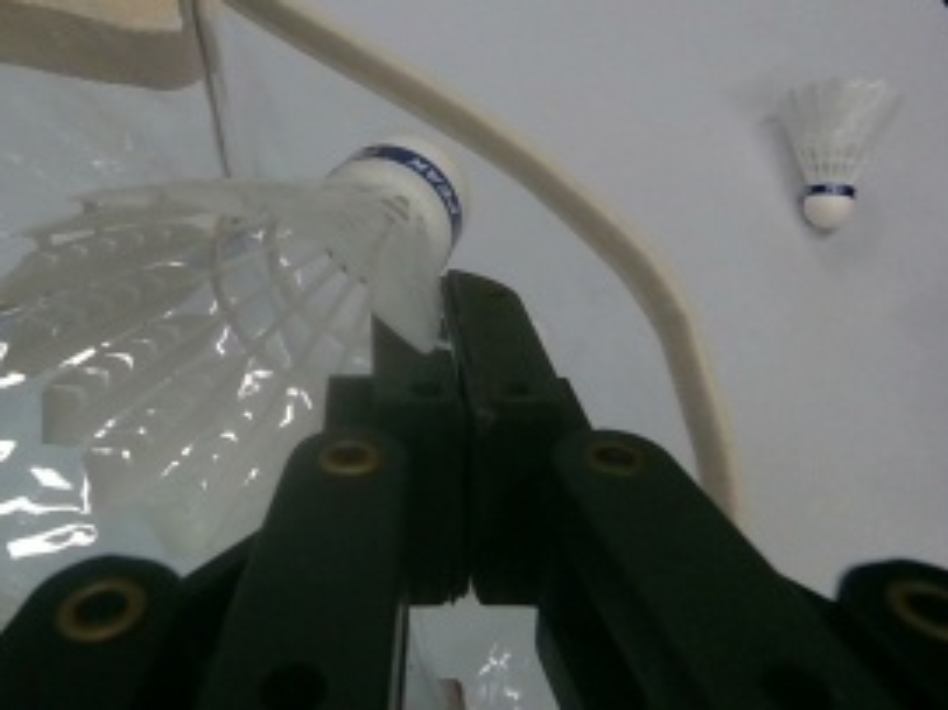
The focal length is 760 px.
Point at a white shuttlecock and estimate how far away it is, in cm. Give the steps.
Pixel: (834, 113)
Endpoints: (781, 124), (861, 159)
Size in the image = √((861 − 781)² + (159 − 124)²) = 87 px
True size ≈ 4.8 cm
Distance = focal length × true size / size in the image = 760 × 4.8 / 87 = 41.9 cm
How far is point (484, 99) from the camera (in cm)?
42.2
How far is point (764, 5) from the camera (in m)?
0.505
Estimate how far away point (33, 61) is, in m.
0.211
